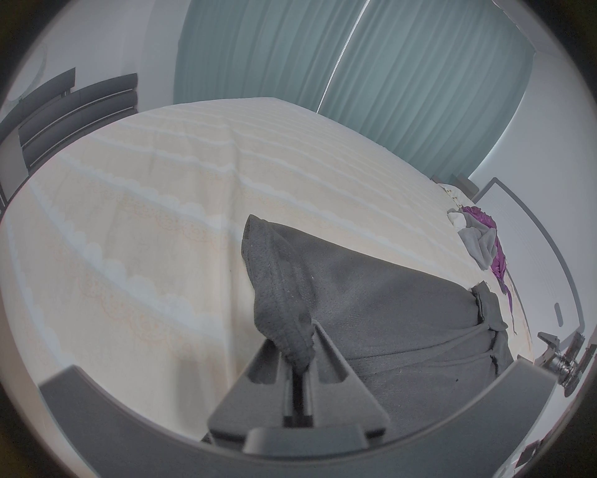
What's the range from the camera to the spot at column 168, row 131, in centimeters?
About 20.8 cm from the camera.
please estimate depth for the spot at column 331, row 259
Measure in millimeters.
Roughly 132 mm from the viewpoint.
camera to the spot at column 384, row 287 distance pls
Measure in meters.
About 0.133 m.
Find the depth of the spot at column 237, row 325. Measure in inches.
About 3.5 in from the camera.
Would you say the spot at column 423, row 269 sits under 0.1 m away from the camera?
no
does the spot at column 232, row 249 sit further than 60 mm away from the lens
yes
